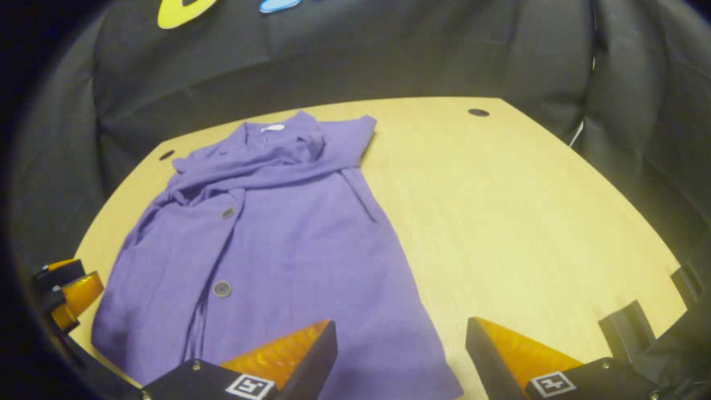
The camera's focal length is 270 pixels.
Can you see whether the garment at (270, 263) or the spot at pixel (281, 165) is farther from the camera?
spot at pixel (281, 165)

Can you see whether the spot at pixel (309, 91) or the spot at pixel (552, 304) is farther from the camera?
spot at pixel (309, 91)

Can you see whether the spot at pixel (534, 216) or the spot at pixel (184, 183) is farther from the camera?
spot at pixel (184, 183)

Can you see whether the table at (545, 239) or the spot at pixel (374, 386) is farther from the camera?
table at (545, 239)

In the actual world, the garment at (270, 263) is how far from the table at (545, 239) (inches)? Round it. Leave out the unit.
13

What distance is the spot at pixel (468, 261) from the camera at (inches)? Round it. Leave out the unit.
10

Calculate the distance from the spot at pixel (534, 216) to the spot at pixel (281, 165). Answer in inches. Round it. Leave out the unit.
15

